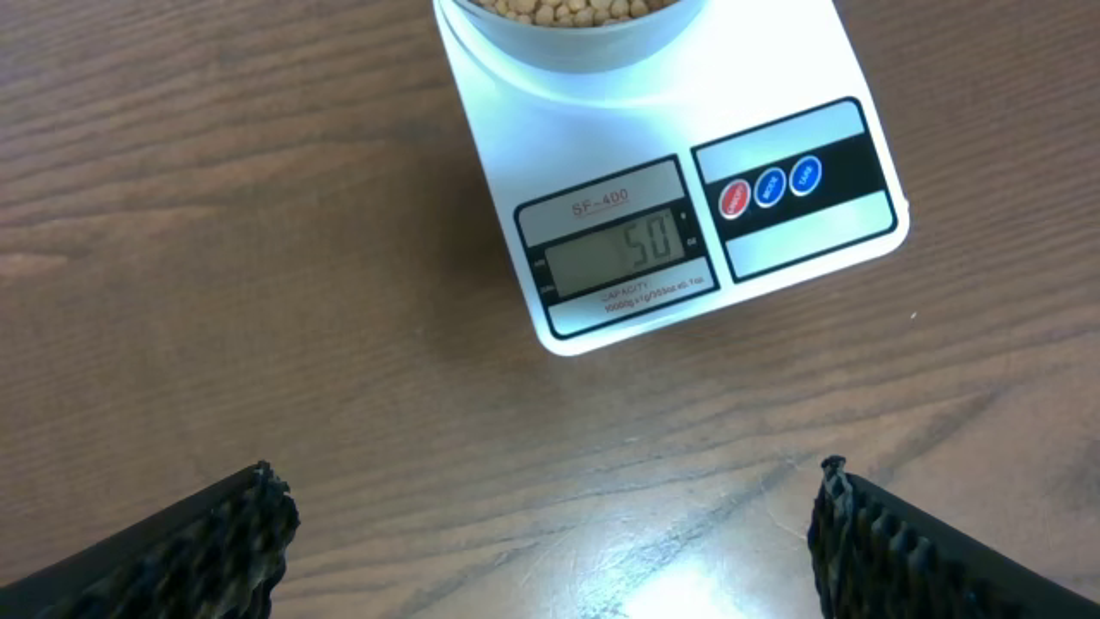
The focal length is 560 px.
What would a ruler say the display seen at <636, 246> is, lengthwise (centimetres)? No need to be exact. Just the number.
5

Can you tell whether the display seen at <636, 246> is broader than 4 centimetres? (yes/no)
No.

Could you estimate how far the display seen at <636, 246> is from the camera (centimetres)? No need to be exact. Just the number.
22

